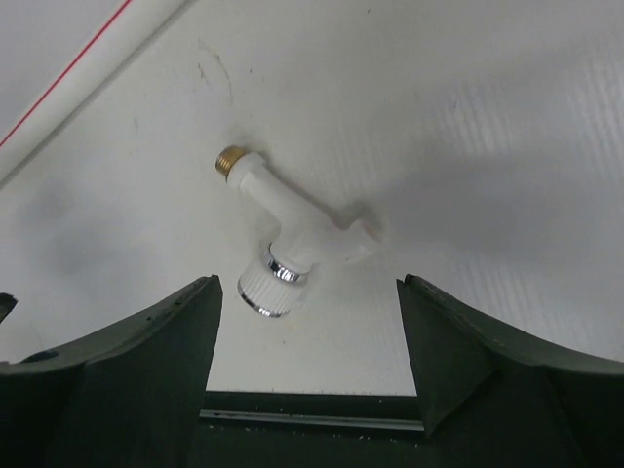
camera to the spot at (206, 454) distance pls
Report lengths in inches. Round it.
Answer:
Roughly 14 in
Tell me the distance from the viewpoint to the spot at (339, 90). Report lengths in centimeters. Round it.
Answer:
Roughly 20 cm
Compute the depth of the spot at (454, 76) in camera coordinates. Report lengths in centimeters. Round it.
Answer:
Roughly 17 cm
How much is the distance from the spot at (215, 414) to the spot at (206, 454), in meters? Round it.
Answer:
Roughly 0.05 m
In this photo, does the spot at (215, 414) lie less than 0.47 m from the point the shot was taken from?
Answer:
Yep
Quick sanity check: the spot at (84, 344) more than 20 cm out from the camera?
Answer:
Nope
